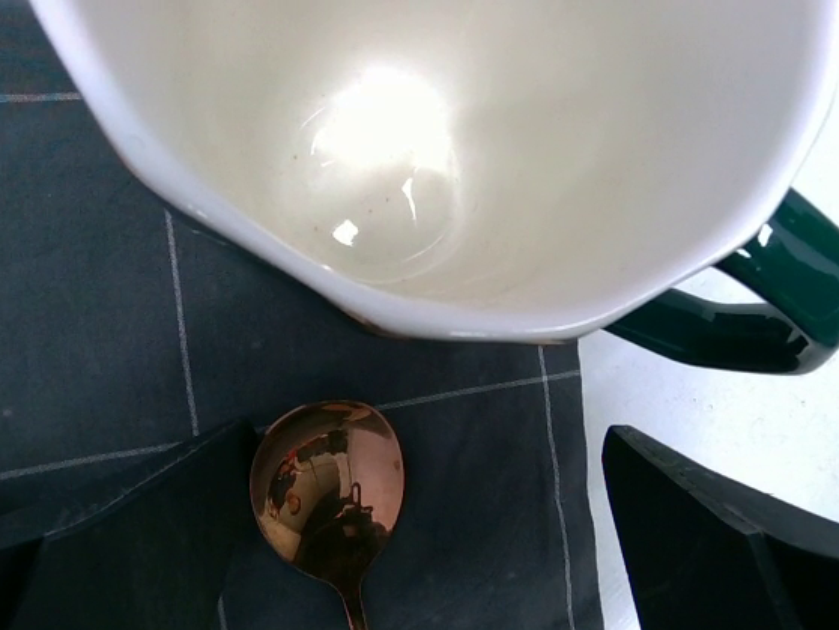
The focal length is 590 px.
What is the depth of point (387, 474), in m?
0.143
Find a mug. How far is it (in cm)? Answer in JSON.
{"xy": [472, 151], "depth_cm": 15.7}
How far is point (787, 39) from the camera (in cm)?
6.7
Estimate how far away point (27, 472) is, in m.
0.140
